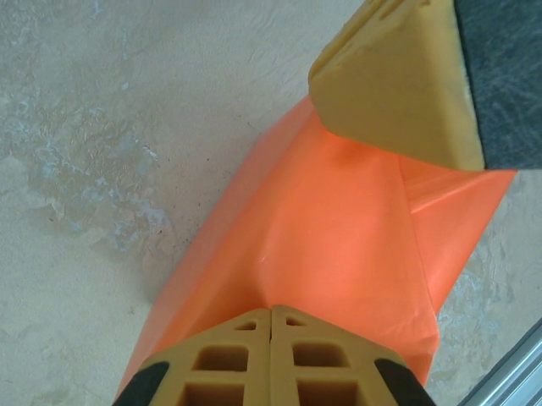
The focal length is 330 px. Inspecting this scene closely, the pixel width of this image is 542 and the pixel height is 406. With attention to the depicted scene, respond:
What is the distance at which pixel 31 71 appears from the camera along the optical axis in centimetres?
20.7

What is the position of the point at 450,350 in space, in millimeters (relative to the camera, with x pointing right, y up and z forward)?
(164, -134, 292)

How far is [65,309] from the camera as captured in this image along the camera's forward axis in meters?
0.22

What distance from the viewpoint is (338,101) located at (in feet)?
0.26

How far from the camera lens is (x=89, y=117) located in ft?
0.71

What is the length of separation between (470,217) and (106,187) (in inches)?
8.24

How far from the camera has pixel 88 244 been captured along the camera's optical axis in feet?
0.72

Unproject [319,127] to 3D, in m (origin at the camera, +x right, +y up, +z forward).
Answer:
(0.015, 0.021, 0.094)

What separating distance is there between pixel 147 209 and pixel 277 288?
6.44 inches

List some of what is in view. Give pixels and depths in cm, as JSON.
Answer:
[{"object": "paper", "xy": [322, 228], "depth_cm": 9.1}]

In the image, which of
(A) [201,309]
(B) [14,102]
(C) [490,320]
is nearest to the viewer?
(A) [201,309]

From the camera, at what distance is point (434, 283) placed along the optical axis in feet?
0.33

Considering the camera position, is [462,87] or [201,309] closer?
[462,87]

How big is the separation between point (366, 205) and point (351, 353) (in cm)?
4.2

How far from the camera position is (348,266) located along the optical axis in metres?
0.09

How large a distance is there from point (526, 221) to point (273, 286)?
316mm

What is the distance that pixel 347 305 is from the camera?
0.09m

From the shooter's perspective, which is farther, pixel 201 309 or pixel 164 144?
pixel 164 144
